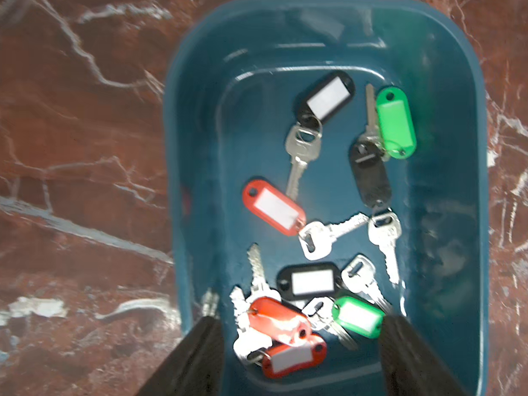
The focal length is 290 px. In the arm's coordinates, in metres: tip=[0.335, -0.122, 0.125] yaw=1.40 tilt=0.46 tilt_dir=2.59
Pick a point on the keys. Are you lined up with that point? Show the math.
Keys: pixel (309, 282)
Where the gripper would land: (272, 237)
Offset right in the picture ≈ 0.027 m
Offset up in the picture ≈ -0.032 m
Picture right, in the arm's axes = (cos(yaw), sin(yaw)) = (cos(1.40), sin(1.40)) = (0.170, 0.985)
Picture up, in the arm's axes = (-sin(yaw), cos(yaw)) = (-0.985, 0.170)
Move = offset right × picture right + offset up × picture up = 0.027 × (0.170, 0.985) + (-0.032) × (-0.985, 0.170) = (0.036, 0.021) m
New position = tip + move = (0.335, -0.122) + (0.036, 0.021) = (0.371, -0.101) m
Length of the move = √(0.036² + 0.021²) = 0.042 m
Lined up (within 0.02 m)? 0.042 ≥ 0.02, so no
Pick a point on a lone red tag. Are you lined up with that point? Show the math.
Lone red tag: pixel (275, 211)
Where the gripper would land: (272, 237)
Offset right in the picture ≈ 0.002 m
Offset up in the picture ≈ 0.018 m
Picture right, in the arm's axes = (cos(yaw), sin(yaw)) = (cos(1.40), sin(1.40)) = (0.170, 0.985)
Picture up, in the arm's axes = (-sin(yaw), cos(yaw)) = (-0.985, 0.170)
Move = offset right × picture right + offset up × picture up = 0.002 × (0.170, 0.985) + 0.018 × (-0.985, 0.170) = (-0.017, 0.005) m
New position = tip + move = (0.335, -0.122) + (-0.017, 0.005) = (0.318, -0.117) m
Length of the move = √((-0.017)² + 0.005²) = 0.018 m
Lined up (within 0.02 m)? 0.018 < 0.02, so yes
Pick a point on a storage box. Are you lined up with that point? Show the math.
Storage box: pixel (447, 161)
Where the gripper would land: (272, 237)
Offset right in the picture ≈ 0.107 m
Offset up in the picture ≈ 0.050 m
Picture right, in the arm's axes = (cos(yaw), sin(yaw)) = (cos(1.40), sin(1.40)) = (0.170, 0.985)
Picture up, in the arm's axes = (-sin(yaw), cos(yaw)) = (-0.985, 0.170)
Move = offset right × picture right + offset up × picture up = 0.107 × (0.170, 0.985) + 0.050 × (-0.985, 0.170) = (-0.031, 0.114) m
New position = tip + move = (0.335, -0.122) + (-0.031, 0.114) = (0.304, -0.008) m
Length of the move = √((-0.031)² + 0.114²) = 0.118 m
Lined up (within 0.02 m)? 0.118 ≥ 0.02, so no
